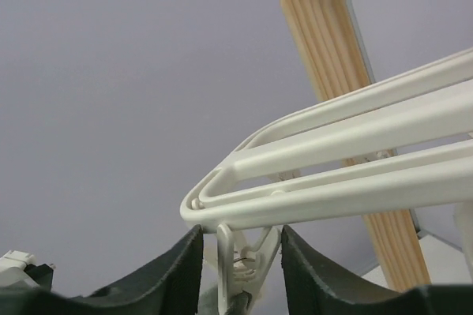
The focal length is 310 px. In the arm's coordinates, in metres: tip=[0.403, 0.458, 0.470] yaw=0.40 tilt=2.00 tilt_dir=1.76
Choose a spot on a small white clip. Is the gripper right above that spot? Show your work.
Small white clip: at (245, 264)
Spot straight below the gripper: (241, 233)
Error right in the picture ≈ -0.002 m
Error up in the picture ≈ -0.010 m
Picture right, in the arm's axes = (cos(yaw), sin(yaw)) = (cos(0.40), sin(0.40)) = (0.921, 0.389)
Picture up, in the arm's axes = (-sin(yaw), cos(yaw)) = (-0.389, 0.921)
Move = error right × picture right + error up × picture up = -0.002 × (0.921, 0.389) + (-0.010) × (-0.389, 0.921) = (0.002, -0.010) m
Target = tip + move = (0.403, 0.458) + (0.002, -0.010) = (0.405, 0.448) m
Length of the move = √(0.002² + (-0.010)²) = 0.010 m
Lined up (within 0.02 m)? 0.010 < 0.02, so yes
